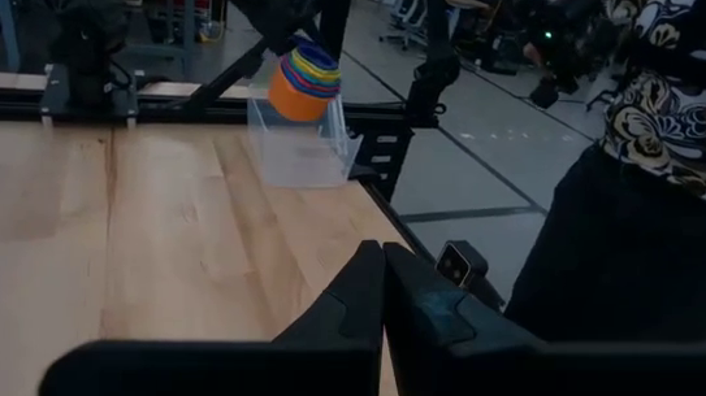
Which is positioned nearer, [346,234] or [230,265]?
[230,265]

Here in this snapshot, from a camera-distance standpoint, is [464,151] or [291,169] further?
[464,151]

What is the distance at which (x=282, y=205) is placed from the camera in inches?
21.60

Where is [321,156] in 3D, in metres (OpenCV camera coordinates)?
(-0.043, -0.058, 0.585)

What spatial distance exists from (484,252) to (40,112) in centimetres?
190.0

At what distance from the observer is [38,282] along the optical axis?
0.370 metres

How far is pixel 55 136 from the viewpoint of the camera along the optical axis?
0.570 metres

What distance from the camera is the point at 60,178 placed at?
498 millimetres

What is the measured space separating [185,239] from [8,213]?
18.0cm

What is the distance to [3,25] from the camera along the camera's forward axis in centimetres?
281.5

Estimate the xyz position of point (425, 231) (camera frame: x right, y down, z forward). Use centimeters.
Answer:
(36.9, 17.0, 214.3)

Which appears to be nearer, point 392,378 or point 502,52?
point 392,378

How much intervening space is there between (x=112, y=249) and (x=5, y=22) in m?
3.441

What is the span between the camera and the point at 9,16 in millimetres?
2824

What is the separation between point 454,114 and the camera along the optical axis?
3.753 m

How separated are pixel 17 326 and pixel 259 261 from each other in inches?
8.25

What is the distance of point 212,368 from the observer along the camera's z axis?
1.35 inches
